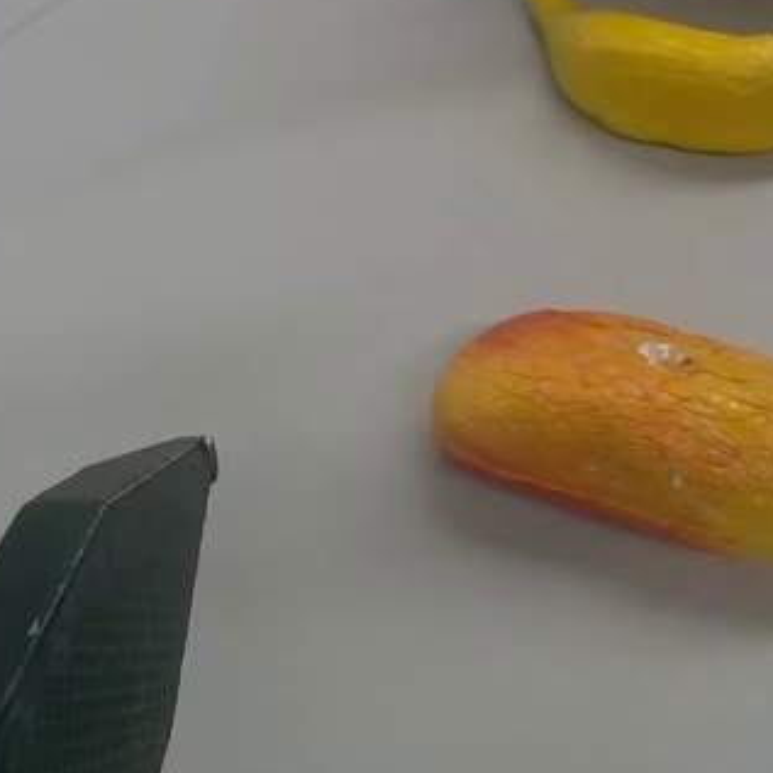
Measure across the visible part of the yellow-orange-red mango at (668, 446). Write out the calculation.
Actual span ≈ 4.3 cm
Edge pixels: (643, 528), (702, 337)
Span in pixels = √((702 − 643)² + (528 − 337)²) = 200 px
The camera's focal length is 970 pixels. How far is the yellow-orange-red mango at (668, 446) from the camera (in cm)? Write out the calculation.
Distance = focal length × actual span ÷ span in pixels = 970 × 4.3 ÷ 200 = 20.9 cm
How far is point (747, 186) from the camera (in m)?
0.27
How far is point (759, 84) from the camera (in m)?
0.26
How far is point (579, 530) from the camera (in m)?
0.21
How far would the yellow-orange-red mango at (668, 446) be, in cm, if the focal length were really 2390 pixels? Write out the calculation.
Distance = focal length × actual span ÷ span in pixels = 2390 × 4.3 ÷ 200 = 51.4 cm
